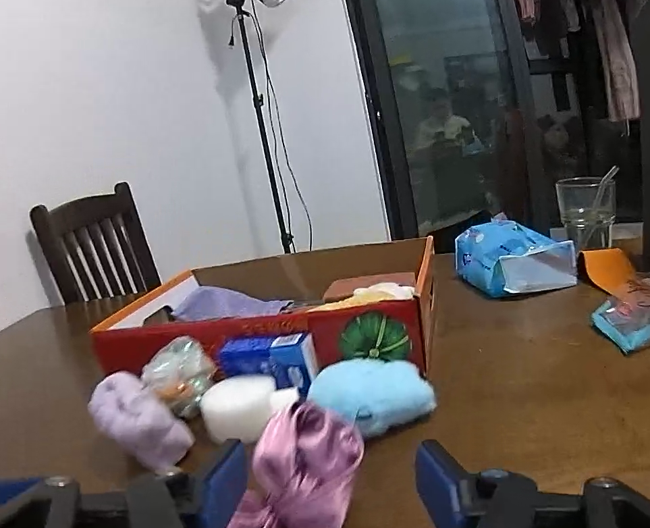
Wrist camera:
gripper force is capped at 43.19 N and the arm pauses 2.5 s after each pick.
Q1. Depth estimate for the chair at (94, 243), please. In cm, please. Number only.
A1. 119

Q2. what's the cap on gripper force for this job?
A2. the gripper force is capped at 43.19 N.

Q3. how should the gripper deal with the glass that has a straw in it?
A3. grip it gently and keep it upright

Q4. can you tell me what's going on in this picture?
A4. a robot's gripper is in front of a brown table with an open red box, several soft bundles, a small blue box, some packets and a glass, with a dark wooden chair and a glass door behind.

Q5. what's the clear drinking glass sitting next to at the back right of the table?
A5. a blue and white packet

